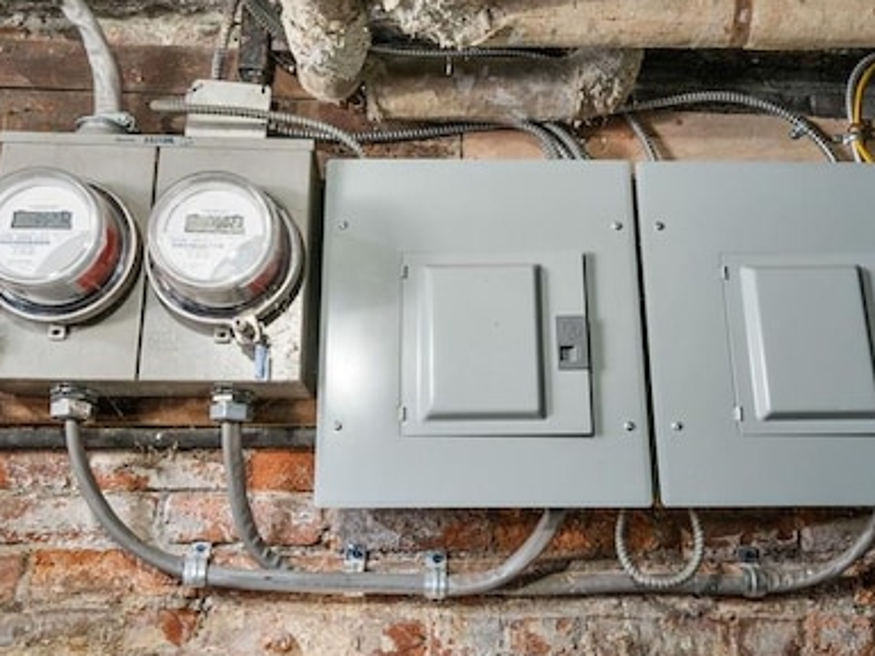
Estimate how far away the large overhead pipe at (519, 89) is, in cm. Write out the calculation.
Endpoints: (362, 84), (637, 84)
Real size ≈ 38.9 cm
Size in the image = 637 - 362 = 275 px
Focal length ≈ 870 px
Depth = focal length × real size / size in the image = 870 × 38.9 / 275 = 123.1 cm
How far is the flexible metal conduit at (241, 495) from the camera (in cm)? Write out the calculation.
Endpoints: (223, 422), (269, 570)
Real size ≈ 18.8 cm
Size in the image = √((269 - 223)² + (570 - 422)²) = 155 px
Depth = focal length × real size / size in the image = 870 × 18.8 / 155 = 105.5 cm
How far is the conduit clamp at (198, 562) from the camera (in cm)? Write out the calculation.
Endpoints: (200, 541), (193, 588)
Real size ≈ 5.9 cm
Size in the image = √((200 - 193)² + (588 - 541)²) = 48 px
Depth = focal length × real size / size in the image = 870 × 5.9 / 48 = 106.9 cm
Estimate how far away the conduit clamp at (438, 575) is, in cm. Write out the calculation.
Endpoints: (436, 550), (436, 601)
Real size ≈ 6.4 cm
Size in the image = 601 - 550 = 51 px
Depth = focal length × real size / size in the image = 870 × 6.4 / 51 = 109.2 cm
